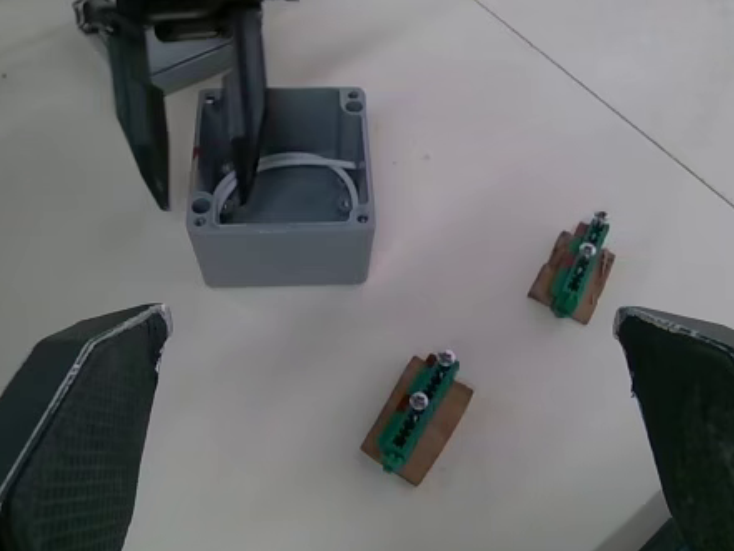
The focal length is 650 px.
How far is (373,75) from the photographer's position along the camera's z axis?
1.147 ft

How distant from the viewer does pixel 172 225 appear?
0.288m

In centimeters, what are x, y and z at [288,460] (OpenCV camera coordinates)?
(-2.9, 6.8, 23.6)

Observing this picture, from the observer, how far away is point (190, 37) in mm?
250

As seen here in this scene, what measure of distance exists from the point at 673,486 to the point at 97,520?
0.242ft

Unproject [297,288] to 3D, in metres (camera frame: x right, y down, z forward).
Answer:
(-0.030, 0.006, 0.275)

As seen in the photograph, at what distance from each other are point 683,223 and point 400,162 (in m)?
0.136

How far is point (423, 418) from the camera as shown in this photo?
0.761 feet

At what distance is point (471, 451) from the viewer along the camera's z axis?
242mm

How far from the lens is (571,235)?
29.2cm

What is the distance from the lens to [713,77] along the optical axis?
36.5 cm

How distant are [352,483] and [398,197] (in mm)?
134

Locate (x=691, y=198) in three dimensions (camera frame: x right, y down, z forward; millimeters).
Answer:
(156, -37, 314)

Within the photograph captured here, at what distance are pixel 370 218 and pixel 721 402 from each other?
177 millimetres

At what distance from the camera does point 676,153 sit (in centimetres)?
33.0

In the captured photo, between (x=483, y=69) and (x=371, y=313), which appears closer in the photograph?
(x=371, y=313)

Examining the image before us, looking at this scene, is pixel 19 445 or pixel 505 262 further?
pixel 505 262

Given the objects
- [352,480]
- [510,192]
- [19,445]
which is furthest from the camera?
[510,192]

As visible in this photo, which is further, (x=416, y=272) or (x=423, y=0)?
(x=423, y=0)

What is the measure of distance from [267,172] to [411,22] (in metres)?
0.148

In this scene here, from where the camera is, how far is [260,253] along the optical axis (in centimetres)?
25.1

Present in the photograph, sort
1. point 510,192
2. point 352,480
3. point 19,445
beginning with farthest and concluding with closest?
point 510,192 > point 352,480 > point 19,445

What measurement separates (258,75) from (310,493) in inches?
6.18
